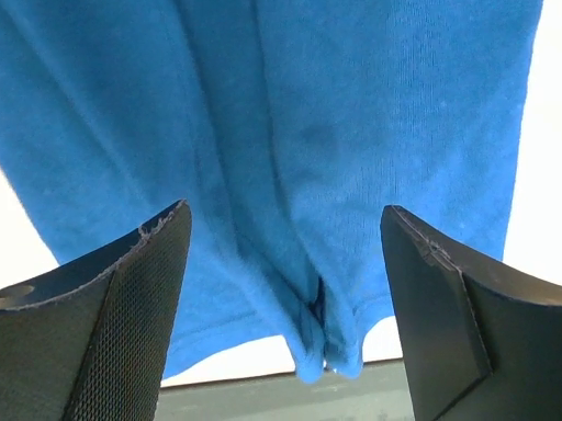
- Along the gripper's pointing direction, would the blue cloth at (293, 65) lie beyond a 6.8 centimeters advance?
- no
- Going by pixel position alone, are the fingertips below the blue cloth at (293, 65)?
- yes
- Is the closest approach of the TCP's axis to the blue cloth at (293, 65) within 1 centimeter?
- no
